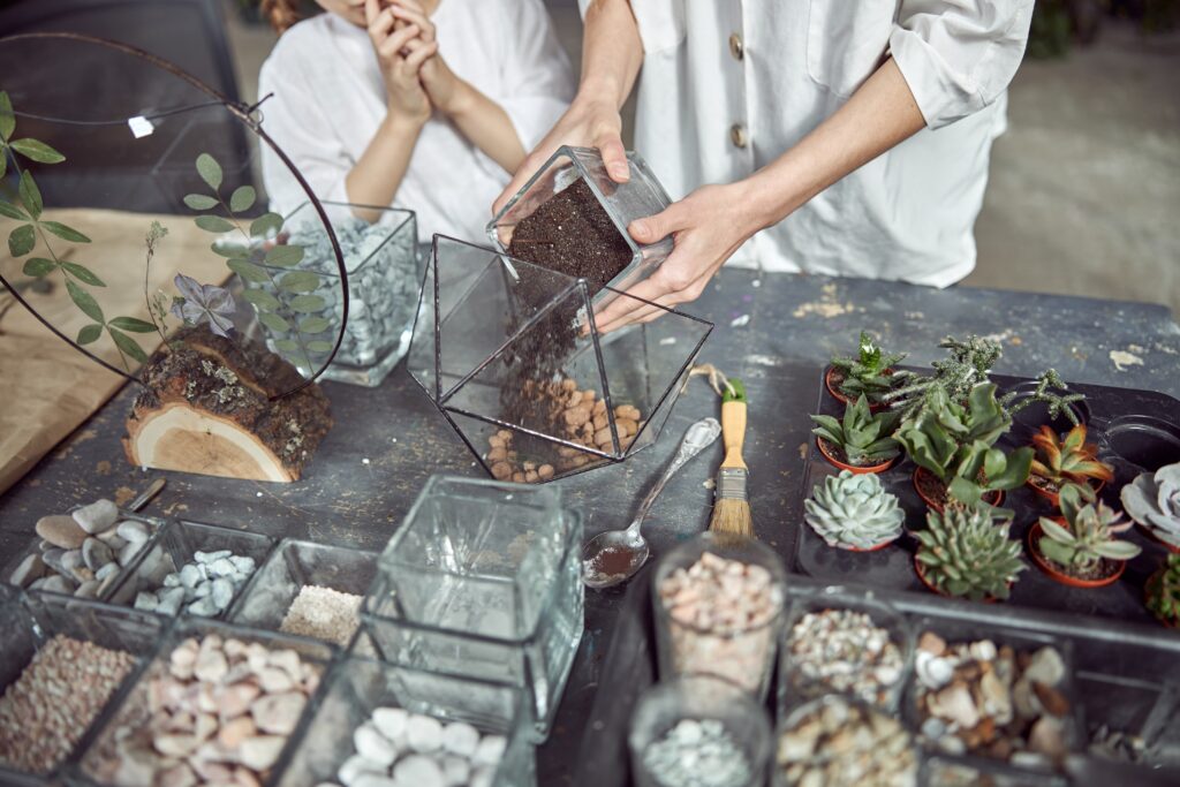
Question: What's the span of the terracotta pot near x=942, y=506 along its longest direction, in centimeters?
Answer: 6.4 centimeters

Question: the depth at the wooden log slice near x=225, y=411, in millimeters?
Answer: 1015 millimeters

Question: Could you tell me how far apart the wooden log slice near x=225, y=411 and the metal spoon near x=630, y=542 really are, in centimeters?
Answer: 33.3 centimeters

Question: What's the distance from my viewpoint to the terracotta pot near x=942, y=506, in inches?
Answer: 36.0 inches

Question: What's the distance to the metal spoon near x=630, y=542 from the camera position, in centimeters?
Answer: 96.0 centimeters

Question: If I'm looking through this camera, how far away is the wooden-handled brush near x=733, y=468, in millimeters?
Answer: 1004 millimeters

